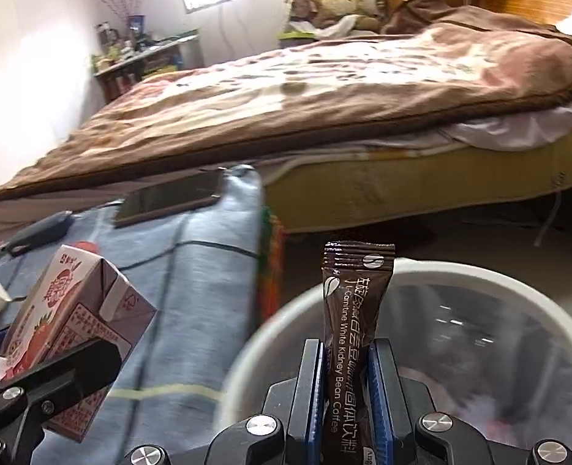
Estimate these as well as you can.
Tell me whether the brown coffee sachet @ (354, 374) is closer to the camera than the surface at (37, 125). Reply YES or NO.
YES
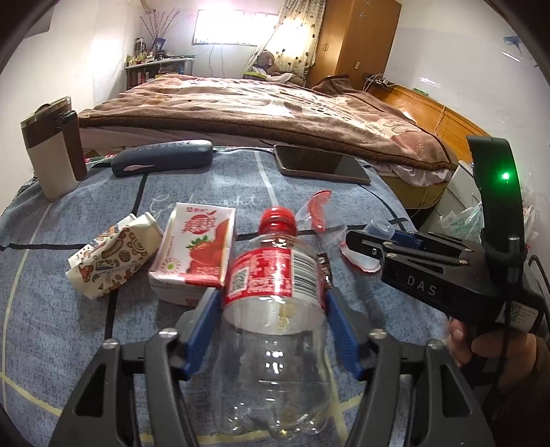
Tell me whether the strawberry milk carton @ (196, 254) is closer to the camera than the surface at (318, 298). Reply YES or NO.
NO
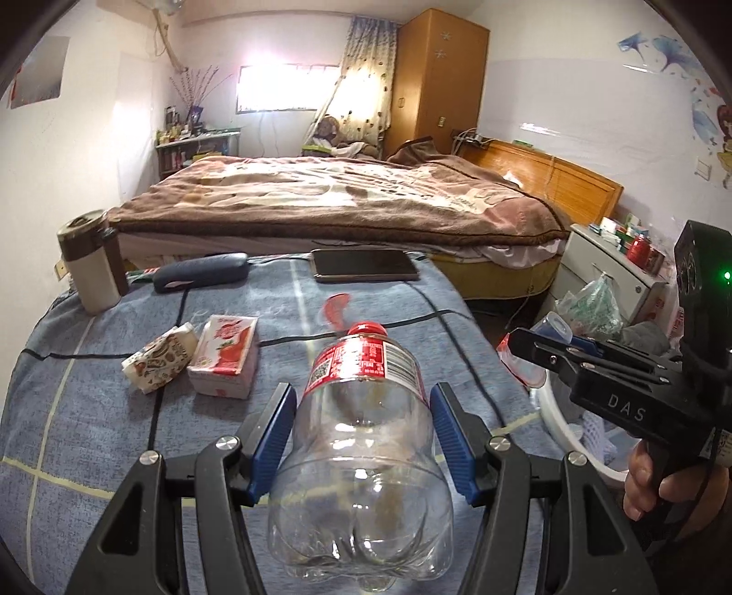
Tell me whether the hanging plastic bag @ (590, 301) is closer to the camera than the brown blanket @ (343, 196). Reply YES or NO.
YES
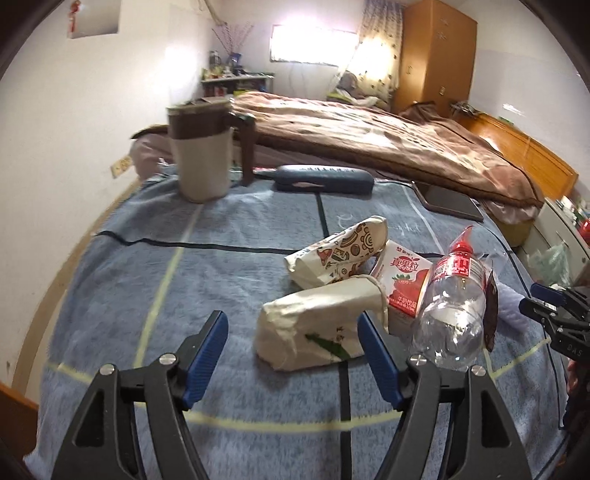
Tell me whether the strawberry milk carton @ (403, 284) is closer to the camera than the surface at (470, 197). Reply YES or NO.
YES
